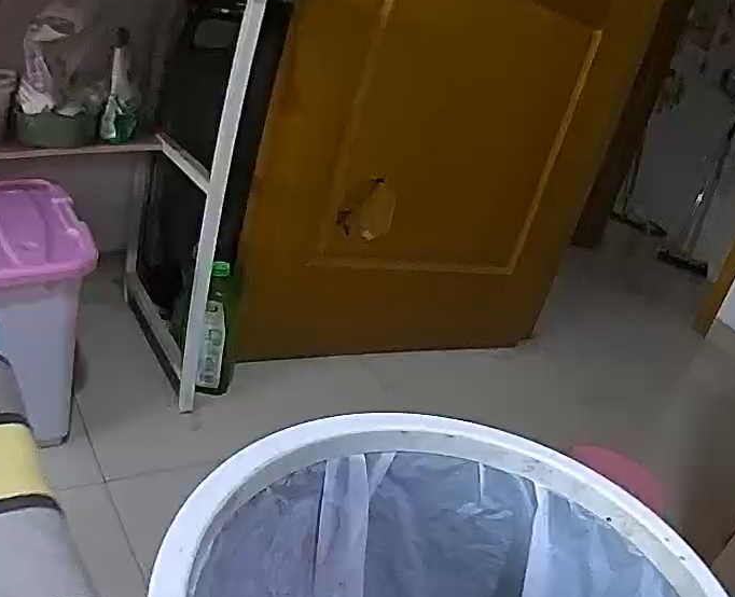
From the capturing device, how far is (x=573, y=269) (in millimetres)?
2517

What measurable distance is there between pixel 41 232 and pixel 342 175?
1.771 feet

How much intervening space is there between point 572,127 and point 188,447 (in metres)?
1.048

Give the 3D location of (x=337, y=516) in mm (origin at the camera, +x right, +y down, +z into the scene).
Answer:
(-14, 101, 295)

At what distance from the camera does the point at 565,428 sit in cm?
141.5

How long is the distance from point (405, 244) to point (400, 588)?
3.432ft

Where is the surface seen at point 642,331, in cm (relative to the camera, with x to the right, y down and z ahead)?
(96.1, 7.7, 219.4)

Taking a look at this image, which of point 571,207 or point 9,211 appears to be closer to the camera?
point 9,211

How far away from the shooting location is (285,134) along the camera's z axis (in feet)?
3.617

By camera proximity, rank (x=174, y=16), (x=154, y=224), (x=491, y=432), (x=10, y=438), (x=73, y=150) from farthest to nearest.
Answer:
(x=154, y=224)
(x=174, y=16)
(x=73, y=150)
(x=491, y=432)
(x=10, y=438)

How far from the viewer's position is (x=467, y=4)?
1129 millimetres

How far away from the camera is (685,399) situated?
180.4 centimetres

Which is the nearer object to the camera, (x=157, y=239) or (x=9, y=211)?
(x=9, y=211)

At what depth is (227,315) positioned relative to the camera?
43.72 inches

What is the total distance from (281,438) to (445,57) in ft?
3.449

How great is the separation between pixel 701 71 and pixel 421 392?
2.608 meters

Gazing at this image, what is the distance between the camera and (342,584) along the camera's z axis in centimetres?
30.9

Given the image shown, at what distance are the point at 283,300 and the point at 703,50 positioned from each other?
274.8 cm

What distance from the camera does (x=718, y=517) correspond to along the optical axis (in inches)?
50.58

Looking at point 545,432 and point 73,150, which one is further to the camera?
point 545,432

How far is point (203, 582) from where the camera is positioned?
212mm

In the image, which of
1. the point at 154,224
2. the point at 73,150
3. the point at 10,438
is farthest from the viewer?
the point at 154,224

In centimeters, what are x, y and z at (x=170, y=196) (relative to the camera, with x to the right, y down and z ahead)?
(-35.8, -20.1, 119.0)
